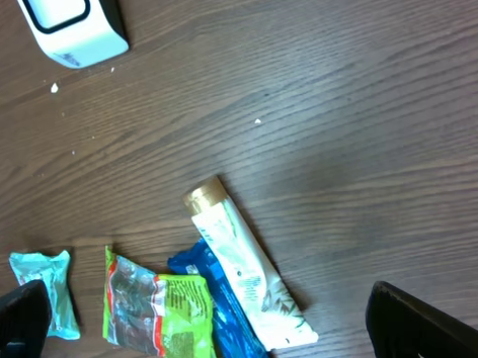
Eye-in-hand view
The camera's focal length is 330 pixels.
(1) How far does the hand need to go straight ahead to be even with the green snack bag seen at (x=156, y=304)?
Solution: About 21.6 centimetres.
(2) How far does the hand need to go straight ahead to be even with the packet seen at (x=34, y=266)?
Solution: About 27.7 centimetres.
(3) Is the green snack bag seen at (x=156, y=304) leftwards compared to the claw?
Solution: Yep.
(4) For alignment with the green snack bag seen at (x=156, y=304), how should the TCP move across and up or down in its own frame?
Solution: Left: 6.0 centimetres / down: 22.3 centimetres.
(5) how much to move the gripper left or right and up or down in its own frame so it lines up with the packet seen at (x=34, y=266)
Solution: Left: 23.3 centimetres / down: 22.0 centimetres.
